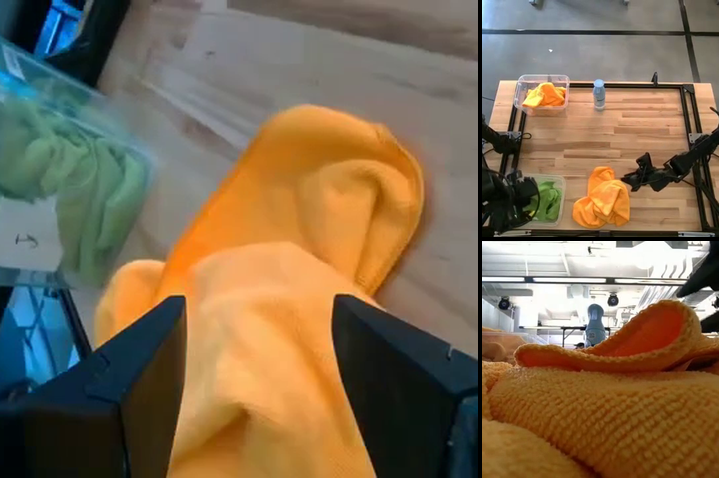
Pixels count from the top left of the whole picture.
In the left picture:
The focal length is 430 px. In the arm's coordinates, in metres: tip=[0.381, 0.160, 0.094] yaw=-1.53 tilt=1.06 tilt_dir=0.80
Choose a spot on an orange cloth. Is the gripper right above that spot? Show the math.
Orange cloth: pixel (296, 239)
Going straight down, the gripper lands at: (450, 339)
Error right in the picture ≈ -0.069 m
Error up in the picture ≈ 0.058 m
Picture right, in the arm's axes = (cos(yaw), sin(yaw)) = (cos(-1.53), sin(-1.53)) = (0.041, -0.999)
Picture up, in the arm's axes = (-sin(yaw), cos(yaw)) = (0.999, 0.041)
Move = error right · picture right + error up · picture up = -0.069 · (0.041, -0.999) + 0.058 · (0.999, 0.041) = (0.055, 0.071) m
Target = tip + move = (0.381, 0.160) + (0.055, 0.071) = (0.436, 0.231) m
Length of the move = √(0.055² + 0.071²) = 0.090 m
Lined up (within 0.02 m)? 0.090 ≥ 0.02, so no
